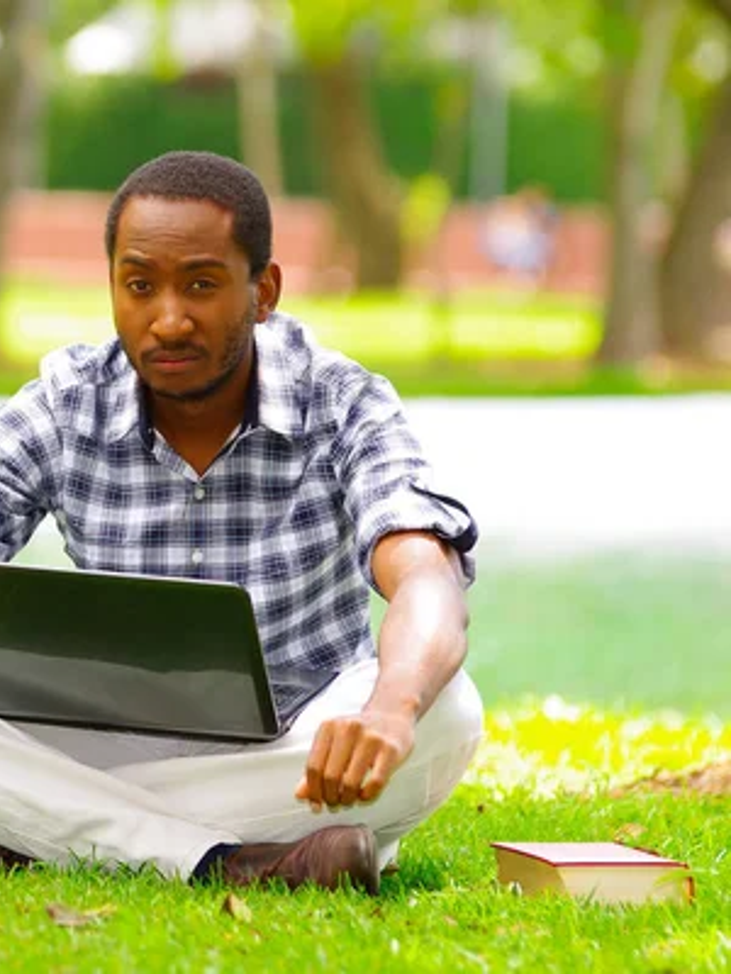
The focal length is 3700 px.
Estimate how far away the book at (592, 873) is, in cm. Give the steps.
Edges: (497, 873), (691, 874)
Actual span ≈ 35.9 cm
Apparent span = √((691 - 497)² + (874 - 873)²) = 194 px
Distance = focal length · actual span / apparent span = 3700 · 35.9 / 194 = 684.7 cm
